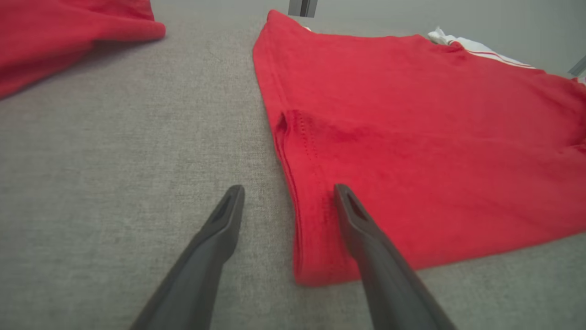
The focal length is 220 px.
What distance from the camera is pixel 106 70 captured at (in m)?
0.15

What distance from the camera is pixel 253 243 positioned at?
0.333 feet

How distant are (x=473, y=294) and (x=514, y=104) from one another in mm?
201

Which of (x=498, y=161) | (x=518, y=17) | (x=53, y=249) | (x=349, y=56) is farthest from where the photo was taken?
(x=518, y=17)

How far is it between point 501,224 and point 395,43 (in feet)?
0.67

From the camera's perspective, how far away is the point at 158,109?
138 millimetres

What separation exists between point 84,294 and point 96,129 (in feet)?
0.29

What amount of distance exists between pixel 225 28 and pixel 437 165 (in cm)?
23.0

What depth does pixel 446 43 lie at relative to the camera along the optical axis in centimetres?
29.1

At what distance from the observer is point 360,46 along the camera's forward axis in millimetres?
225

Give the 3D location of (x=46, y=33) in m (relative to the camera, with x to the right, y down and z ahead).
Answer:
(-0.159, -0.092, 0.134)

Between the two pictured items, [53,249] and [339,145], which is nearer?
[53,249]

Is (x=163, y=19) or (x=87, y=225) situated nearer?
(x=87, y=225)

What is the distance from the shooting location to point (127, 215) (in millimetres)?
100

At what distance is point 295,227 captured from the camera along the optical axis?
0.11 meters

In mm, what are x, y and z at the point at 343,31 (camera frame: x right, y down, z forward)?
(61, -170, 264)

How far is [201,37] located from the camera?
0.20 meters
